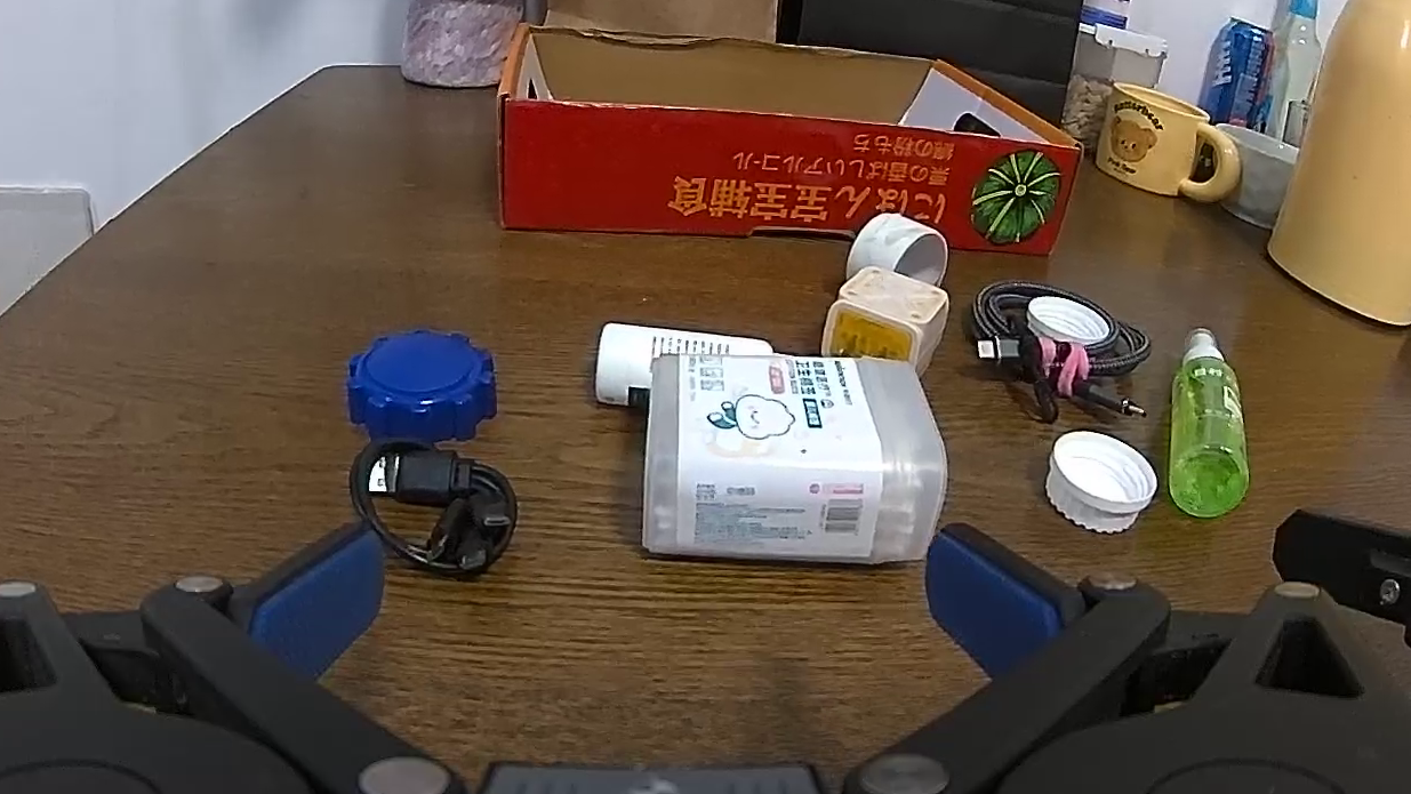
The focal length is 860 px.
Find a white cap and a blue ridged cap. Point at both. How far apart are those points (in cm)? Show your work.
White cap: at (1103, 484), depth ≈ 25.5 cm
Blue ridged cap: at (417, 386), depth ≈ 27.1 cm
Gap in the image plane ≈ 23.0 cm
Depth gap = 27.1 − 25.5 = 1.6 cm
Total distance = √(gap in the image plane² + depth gap²) = √(23.0² + 1.6²) = 23.1 cm
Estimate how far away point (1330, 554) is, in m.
0.135
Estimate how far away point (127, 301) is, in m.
0.336
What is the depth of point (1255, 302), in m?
0.450
